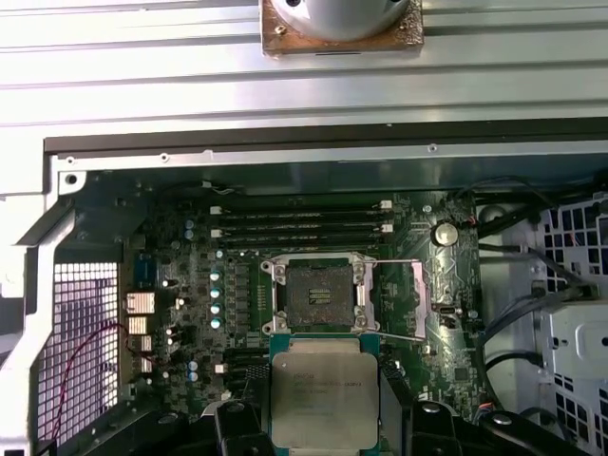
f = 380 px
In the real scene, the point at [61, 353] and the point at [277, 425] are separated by 16.0 cm, point to point.
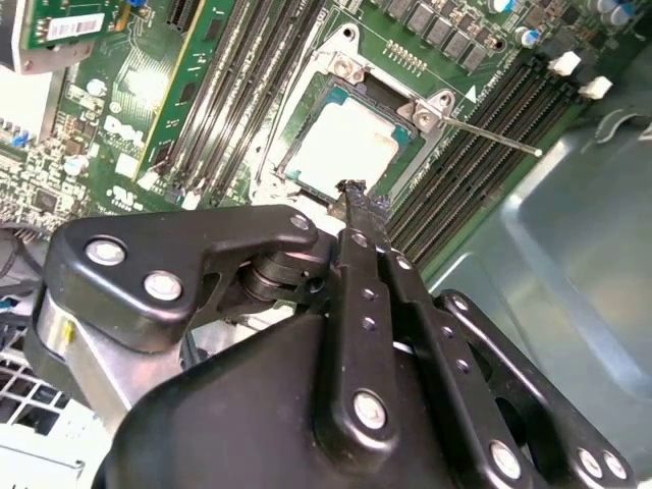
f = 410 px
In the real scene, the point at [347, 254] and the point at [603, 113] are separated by 16.1 cm, point to point.
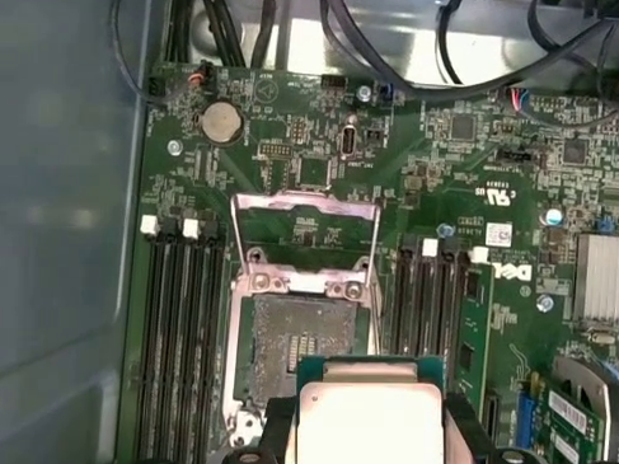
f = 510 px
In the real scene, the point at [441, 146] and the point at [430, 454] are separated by 15.5 cm, point to point.
